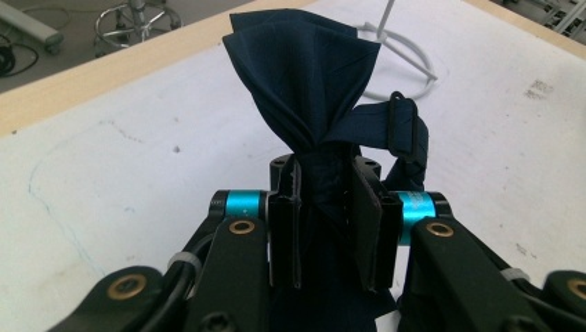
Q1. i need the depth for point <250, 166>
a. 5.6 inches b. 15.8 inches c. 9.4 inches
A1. c. 9.4 inches

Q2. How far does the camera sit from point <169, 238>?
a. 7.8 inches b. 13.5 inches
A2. a. 7.8 inches

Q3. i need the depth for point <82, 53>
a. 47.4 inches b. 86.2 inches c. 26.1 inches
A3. a. 47.4 inches

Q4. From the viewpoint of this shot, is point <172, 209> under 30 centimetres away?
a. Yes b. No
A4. a. Yes

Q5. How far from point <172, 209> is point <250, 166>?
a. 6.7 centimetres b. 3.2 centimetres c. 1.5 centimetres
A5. a. 6.7 centimetres

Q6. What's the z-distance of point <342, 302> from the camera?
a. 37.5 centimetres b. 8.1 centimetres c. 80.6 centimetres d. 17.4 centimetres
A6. b. 8.1 centimetres

